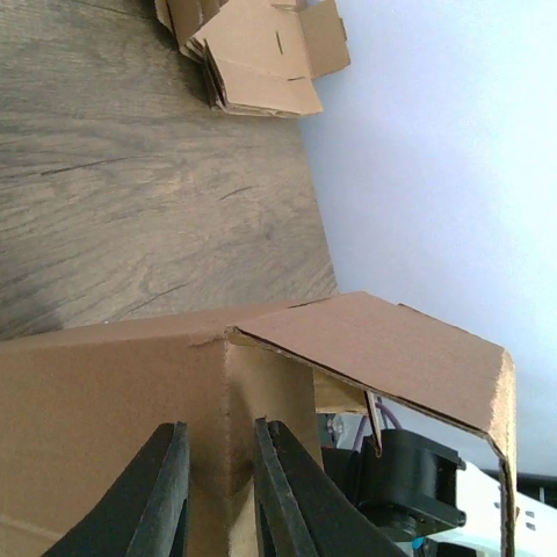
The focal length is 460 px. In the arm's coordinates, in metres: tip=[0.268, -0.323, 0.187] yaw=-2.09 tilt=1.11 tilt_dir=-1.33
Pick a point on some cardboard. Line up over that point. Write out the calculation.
Cardboard: at (12, 434)
Spot straight below the gripper: (123, 440)
Gap right in the picture ≈ 0.000 m
Gap up in the picture ≈ -0.001 m
Picture right, in the arm's axes = (cos(yaw), sin(yaw)) = (cos(-2.09), sin(-2.09)) = (-0.496, -0.868)
Picture up, in the arm's axes = (-sin(yaw), cos(yaw)) = (0.868, -0.496)
Move = gap right × picture right + gap up × picture up = 0.000 × (-0.496, -0.868) + (-0.001) × (0.868, -0.496) = (-0.001, 0.000) m
Goal = tip + move = (0.268, -0.323) + (-0.001, 0.000) = (0.267, -0.323) m
Distance to move = √((-0.001)² + 0.000²) = 0.001 m
Lined up already (within 0.02 m)? 0.001 < 0.02, so yes
